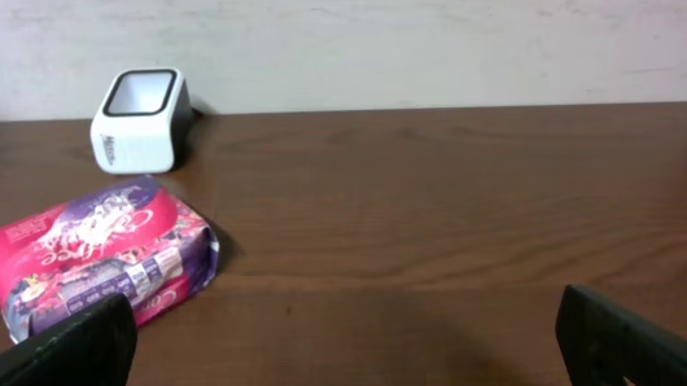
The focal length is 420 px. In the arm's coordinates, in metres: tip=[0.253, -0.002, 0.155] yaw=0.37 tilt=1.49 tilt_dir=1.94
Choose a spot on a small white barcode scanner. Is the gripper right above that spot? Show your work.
Small white barcode scanner: pixel (141, 121)
Spot straight below the gripper: below the image
Error right in the image ≈ -0.213 m
Error up in the image ≈ 0.349 m
Image right, in the arm's axes = (cos(yaw), sin(yaw)) = (cos(0.37), sin(0.37)) = (0.932, 0.362)
Image up, in the arm's axes = (-sin(yaw), cos(yaw)) = (-0.362, 0.932)
Move = error right × image right + error up × image up = -0.213 × (0.932, 0.362) + 0.349 × (-0.362, 0.932) = (-0.325, 0.248) m
Goal = tip + move = (0.253, -0.002) + (-0.325, 0.248) = (-0.072, 0.246) m
Length of the move = √((-0.325)² + 0.248²) = 0.409 m
Lined up (within 0.02 m)? 0.409 ≥ 0.02, so no
